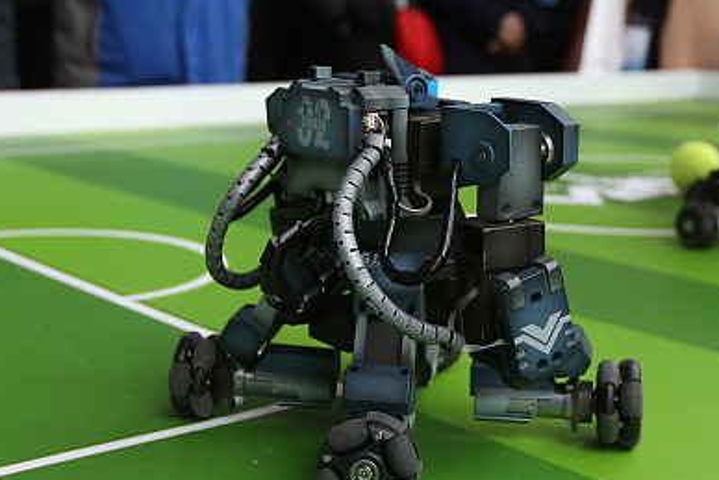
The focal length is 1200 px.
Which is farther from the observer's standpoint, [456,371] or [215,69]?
[215,69]

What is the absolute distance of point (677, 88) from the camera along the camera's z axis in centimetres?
476

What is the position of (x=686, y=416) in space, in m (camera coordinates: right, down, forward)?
(0.36, 0.20, 1.32)

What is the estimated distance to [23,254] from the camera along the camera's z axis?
2.04 metres

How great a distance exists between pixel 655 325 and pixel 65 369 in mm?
779

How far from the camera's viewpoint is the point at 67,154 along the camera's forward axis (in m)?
3.05

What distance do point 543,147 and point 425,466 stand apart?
1.08 ft

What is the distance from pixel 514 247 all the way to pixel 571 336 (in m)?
0.11

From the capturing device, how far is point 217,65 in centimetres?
403

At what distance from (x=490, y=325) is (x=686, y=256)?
3.46 ft

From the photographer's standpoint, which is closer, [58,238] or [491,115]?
[491,115]

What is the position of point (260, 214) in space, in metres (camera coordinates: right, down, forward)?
(-0.19, -0.05, 2.38)

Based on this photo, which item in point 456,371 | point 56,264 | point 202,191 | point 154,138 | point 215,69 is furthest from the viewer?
point 215,69

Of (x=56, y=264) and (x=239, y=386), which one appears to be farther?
(x=56, y=264)

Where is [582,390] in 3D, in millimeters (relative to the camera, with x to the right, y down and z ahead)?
(224, 151, 1206)

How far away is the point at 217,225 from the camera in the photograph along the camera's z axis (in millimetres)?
1259

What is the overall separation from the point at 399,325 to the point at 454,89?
2.62 metres

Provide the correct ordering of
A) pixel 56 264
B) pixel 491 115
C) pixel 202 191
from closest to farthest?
pixel 491 115
pixel 56 264
pixel 202 191

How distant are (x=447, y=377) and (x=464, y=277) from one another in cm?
31

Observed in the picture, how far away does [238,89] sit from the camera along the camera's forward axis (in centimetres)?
370

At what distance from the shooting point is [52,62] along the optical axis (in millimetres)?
4418

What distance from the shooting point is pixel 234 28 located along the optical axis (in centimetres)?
403

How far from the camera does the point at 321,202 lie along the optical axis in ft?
3.90
